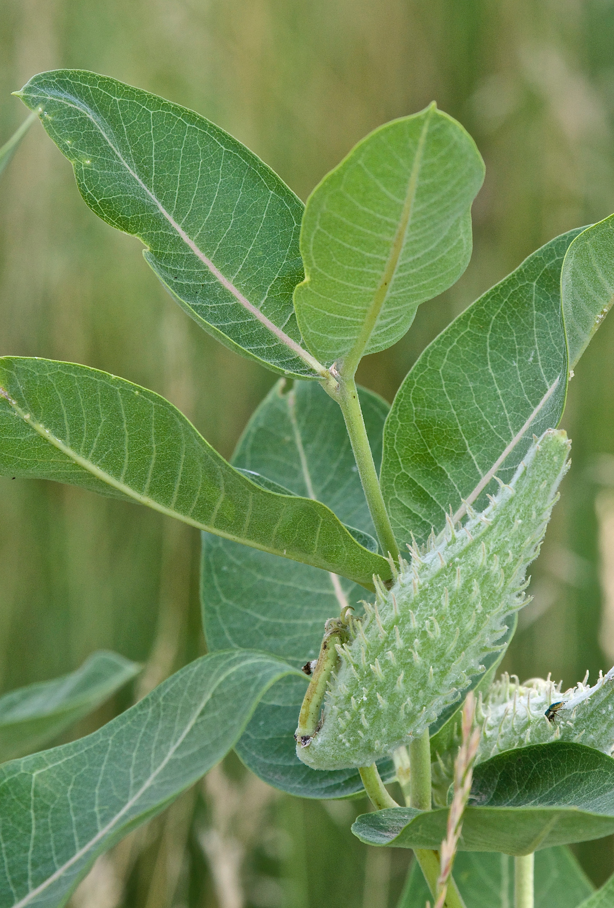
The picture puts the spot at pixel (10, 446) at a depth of 290 millimeters.
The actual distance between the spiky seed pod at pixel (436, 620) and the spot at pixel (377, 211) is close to 89 millimeters.
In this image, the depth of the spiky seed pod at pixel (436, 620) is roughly 283 millimeters.
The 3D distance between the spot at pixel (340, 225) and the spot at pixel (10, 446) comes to 88 millimeters.
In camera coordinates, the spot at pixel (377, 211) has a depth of 269 millimeters.
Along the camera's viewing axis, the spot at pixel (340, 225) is 272 millimeters out.
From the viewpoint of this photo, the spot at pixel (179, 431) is 293 millimeters away.
